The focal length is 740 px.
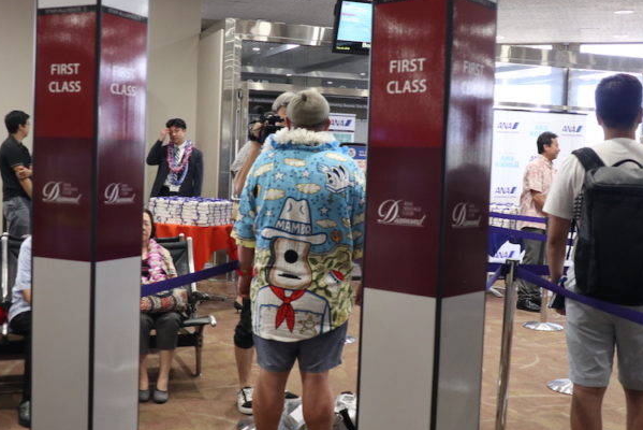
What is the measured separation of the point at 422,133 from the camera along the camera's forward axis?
196 cm

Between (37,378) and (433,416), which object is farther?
(37,378)

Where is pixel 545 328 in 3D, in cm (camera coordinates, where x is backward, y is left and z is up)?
(-639, -190, -96)

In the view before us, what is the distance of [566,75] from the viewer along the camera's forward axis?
9420mm

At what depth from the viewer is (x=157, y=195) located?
24.4 feet

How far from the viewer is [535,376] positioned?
16.4 feet

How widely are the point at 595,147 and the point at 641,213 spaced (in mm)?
327

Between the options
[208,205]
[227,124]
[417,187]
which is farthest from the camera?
[227,124]

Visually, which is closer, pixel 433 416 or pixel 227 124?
pixel 433 416

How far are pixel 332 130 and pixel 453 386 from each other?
23.0 ft

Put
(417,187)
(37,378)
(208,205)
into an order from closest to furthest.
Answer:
(417,187) < (37,378) < (208,205)

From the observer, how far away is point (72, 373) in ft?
8.09

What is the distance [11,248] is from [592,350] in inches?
137

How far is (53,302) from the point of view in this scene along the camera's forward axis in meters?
2.48

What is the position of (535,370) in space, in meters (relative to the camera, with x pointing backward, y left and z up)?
(-5.17, -1.46, -1.06)

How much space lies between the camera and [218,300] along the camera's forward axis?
6912 mm

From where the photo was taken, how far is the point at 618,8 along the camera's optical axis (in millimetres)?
9192

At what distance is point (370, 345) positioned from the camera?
2.10m

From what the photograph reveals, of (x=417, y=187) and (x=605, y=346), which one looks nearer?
(x=417, y=187)

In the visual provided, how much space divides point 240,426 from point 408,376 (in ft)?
6.59

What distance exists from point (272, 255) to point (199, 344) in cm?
189

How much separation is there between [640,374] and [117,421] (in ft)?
6.24

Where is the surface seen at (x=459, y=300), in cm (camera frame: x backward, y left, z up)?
(-205, -38, -23)
